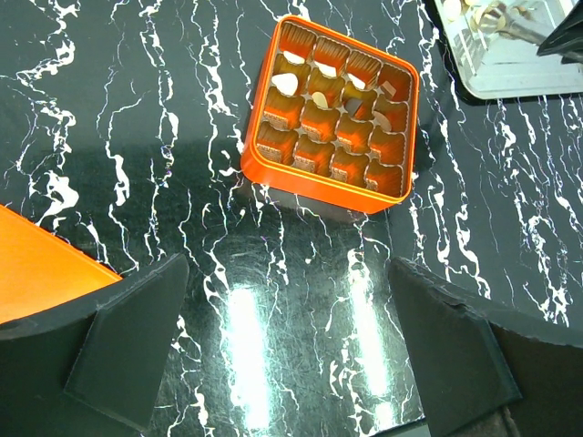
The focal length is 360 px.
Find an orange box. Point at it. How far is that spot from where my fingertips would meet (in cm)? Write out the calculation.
Where the fingertips would meet: pixel (288, 267), depth ~ 14.9 cm
Orange box: pixel (329, 76), depth ~ 41.5 cm
Forward = object depth - fingertip depth = 41.5 - 14.9 = 26.6 cm
Right of the fingertips ~ 4.5 cm
Down from the fingertips ~ -18.9 cm
Distance = sqrt(forward**2 + right**2 + down**2) = sqrt(26.6**2 + 4.5**2 + (-18.9)**2) = 32.9 cm
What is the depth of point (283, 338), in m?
0.372
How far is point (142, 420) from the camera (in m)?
0.107
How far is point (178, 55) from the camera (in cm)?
40.0
